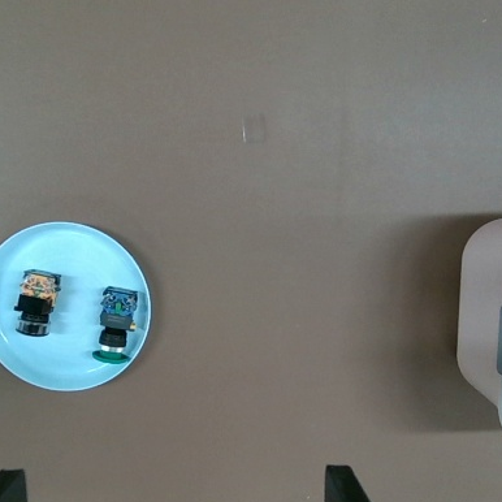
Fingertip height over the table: 0.396 m
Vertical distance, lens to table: 0.548 m
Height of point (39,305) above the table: 0.029 m
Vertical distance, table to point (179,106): 0.000 m
